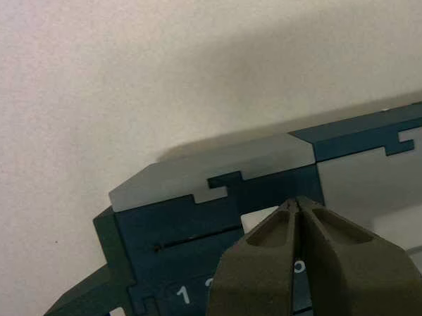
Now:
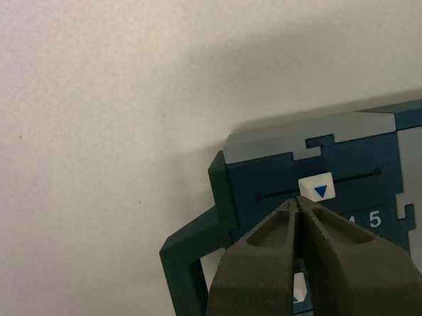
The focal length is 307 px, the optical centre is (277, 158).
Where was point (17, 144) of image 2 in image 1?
out of view
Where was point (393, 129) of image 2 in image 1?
[312, 161]
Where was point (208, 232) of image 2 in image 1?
[101, 291]
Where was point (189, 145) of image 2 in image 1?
[109, 176]
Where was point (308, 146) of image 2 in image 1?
[212, 186]
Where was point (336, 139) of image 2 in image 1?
[244, 176]
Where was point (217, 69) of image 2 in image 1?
[134, 91]
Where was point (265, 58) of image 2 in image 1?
[189, 77]
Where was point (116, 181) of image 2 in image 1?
[27, 221]
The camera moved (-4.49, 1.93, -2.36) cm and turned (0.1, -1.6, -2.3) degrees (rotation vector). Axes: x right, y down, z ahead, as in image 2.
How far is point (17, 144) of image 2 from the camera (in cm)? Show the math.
Same point in image 1: out of view, so can't triangulate
Estimated depth ~ 23.3 cm
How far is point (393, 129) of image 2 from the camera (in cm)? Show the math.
Same point in image 1: (312, 161)
Lens distortion: small
Without the rotation = (312, 161) rotated by (-0.1, 1.6, 2.3) degrees = (321, 163)
Disparity in x = 321 - 393 = -72 px
Pixels from centre = 321 - 277 = 44 px
Depth = (focal length * move right - pixels from centre * move ahead) / disparity = (307 * (-4.49) - 44 * (-2.36)) / (-72) = (-1378.43 - (-103.84)) / (-72) = -1274.59 / (-72) = 17.7 cm
